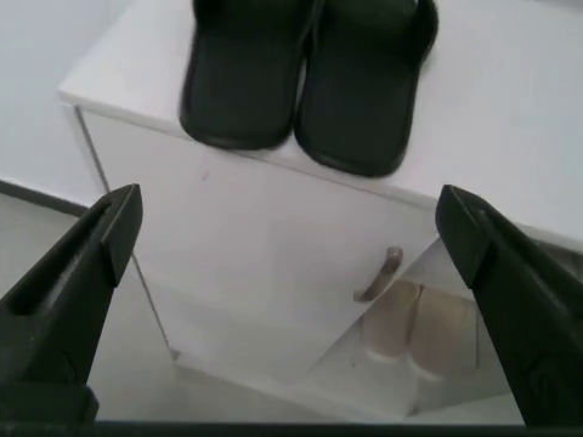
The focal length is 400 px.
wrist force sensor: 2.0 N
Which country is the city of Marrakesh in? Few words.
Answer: Morocco
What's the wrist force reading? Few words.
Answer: 2.0 N
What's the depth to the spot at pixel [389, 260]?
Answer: The distance between the lens and the spot at pixel [389, 260] is 32.1 cm.
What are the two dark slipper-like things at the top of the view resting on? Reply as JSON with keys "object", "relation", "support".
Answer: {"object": "two dark slipper-like things", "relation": "on", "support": "white surface"}
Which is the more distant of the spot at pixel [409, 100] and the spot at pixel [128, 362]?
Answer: Comparing how far the spot at pixel [409, 100] and the spot at pixel [128, 362] are from the camera, the farther is the spot at pixel [128, 362].
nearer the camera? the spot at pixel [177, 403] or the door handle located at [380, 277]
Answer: Between the spot at pixel [177, 403] and the door handle located at [380, 277], the one that comes first in depth is the door handle located at [380, 277].
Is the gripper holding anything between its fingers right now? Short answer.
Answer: No, nothing held
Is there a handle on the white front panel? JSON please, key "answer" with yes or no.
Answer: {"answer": "yes"}
